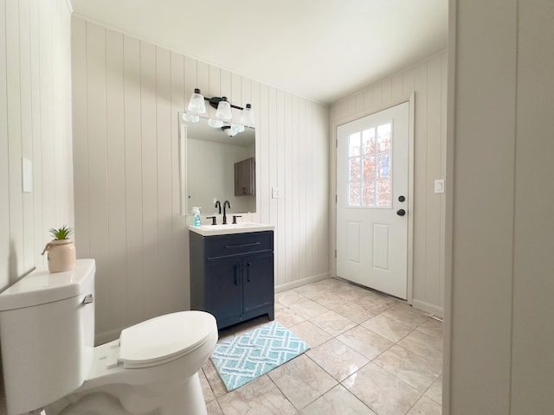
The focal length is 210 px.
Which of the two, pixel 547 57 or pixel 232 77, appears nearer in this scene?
pixel 547 57

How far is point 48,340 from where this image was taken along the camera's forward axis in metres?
0.64

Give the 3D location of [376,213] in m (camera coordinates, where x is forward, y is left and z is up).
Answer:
(2.38, -1.12, -0.06)

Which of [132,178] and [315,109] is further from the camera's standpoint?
[315,109]

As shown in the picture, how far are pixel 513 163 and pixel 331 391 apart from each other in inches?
52.1

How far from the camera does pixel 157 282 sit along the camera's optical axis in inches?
70.1

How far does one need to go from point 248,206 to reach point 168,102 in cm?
116

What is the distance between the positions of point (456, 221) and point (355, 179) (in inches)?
79.8

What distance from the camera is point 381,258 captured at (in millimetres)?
2354

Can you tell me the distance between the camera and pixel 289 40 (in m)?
1.71

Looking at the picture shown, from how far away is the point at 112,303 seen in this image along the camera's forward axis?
5.32ft

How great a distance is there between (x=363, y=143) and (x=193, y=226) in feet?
6.76

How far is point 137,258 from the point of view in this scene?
1.70 metres

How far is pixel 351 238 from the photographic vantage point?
2.65 metres

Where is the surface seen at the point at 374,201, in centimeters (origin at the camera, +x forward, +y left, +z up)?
(240, -110, 7)

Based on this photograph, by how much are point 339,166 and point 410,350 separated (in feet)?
6.51

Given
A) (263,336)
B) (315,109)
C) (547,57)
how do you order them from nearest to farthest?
(547,57) < (263,336) < (315,109)

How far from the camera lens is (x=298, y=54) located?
187 centimetres

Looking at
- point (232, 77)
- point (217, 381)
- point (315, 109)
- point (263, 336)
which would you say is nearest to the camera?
point (217, 381)

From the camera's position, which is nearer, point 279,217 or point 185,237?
point 185,237

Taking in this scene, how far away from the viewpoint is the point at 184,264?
6.20 ft

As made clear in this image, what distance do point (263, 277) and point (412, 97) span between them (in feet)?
7.24

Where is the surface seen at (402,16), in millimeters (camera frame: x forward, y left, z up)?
(1503, -882, 1345)
